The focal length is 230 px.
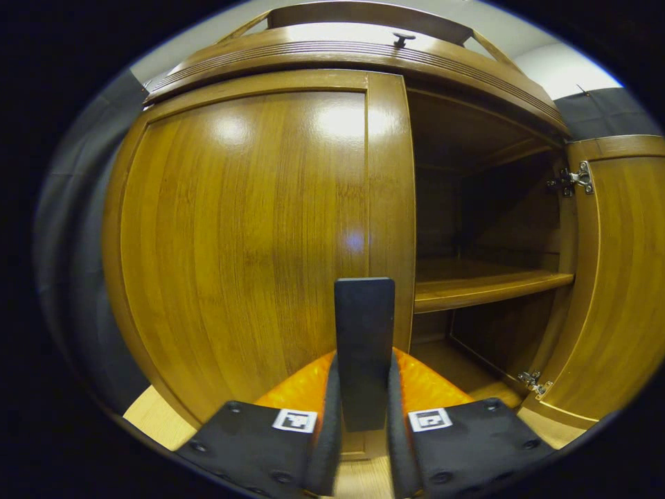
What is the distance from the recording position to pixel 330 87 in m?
0.133

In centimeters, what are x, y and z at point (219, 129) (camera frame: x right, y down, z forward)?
(-9.2, -10.6, 13.4)

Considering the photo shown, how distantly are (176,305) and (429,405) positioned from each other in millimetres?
187

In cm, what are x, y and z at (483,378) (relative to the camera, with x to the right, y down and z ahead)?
(32.6, 33.1, 32.9)

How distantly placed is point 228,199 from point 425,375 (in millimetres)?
175

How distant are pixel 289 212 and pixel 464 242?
0.468 metres

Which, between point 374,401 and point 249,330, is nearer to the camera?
point 374,401

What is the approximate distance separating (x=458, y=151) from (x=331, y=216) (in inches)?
12.64

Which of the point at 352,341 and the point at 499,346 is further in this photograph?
the point at 499,346

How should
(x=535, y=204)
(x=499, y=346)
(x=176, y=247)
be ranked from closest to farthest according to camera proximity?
1. (x=176, y=247)
2. (x=535, y=204)
3. (x=499, y=346)

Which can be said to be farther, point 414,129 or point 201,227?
point 414,129

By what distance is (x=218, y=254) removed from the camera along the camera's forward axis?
0.144 m

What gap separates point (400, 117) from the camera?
0.140 meters

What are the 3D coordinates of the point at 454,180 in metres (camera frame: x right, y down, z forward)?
(0.294, -0.197, 0.463)

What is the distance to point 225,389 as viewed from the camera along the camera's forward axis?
0.498 feet

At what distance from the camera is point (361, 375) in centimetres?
10.8

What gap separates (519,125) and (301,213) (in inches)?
10.97

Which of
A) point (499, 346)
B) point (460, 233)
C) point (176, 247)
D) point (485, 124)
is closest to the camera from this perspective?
point (176, 247)

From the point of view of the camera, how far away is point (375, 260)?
14.9cm

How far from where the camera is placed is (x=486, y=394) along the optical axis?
271 mm

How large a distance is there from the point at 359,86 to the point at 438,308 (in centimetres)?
22.4

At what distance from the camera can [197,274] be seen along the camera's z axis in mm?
144

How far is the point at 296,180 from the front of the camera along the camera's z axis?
5.65 inches
